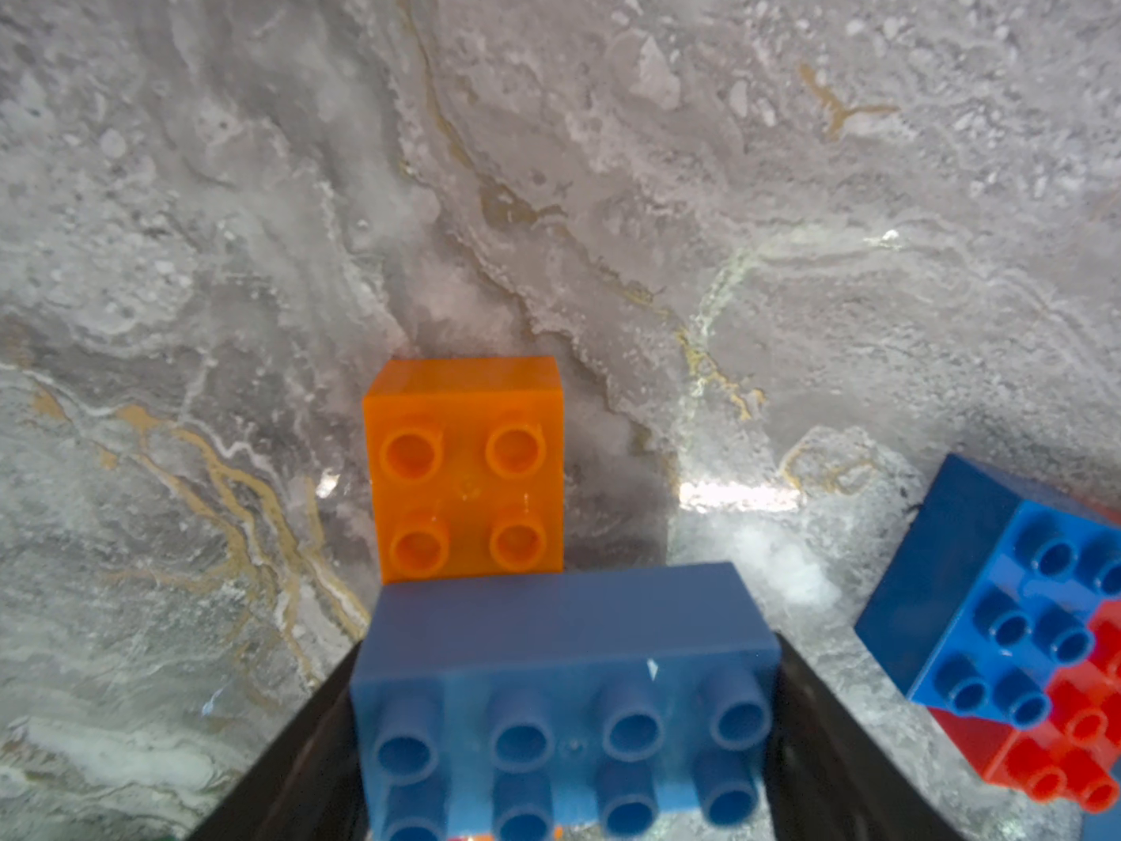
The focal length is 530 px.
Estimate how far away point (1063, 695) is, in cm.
11.8
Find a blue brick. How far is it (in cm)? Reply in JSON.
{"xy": [1007, 566], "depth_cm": 10.6}
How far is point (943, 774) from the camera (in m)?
0.150
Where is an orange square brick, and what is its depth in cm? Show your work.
Pixel: (463, 420)
Edge pixels: (370, 473), (562, 460)
Size in pixels = √((562 - 370)² + (473 - 460)²) = 192 px
Physical size ≈ 3.1 cm
Distance = focal length · physical size / size in pixels = 530 · 3.1 / 192 = 8.6 cm
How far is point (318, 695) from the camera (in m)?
0.078
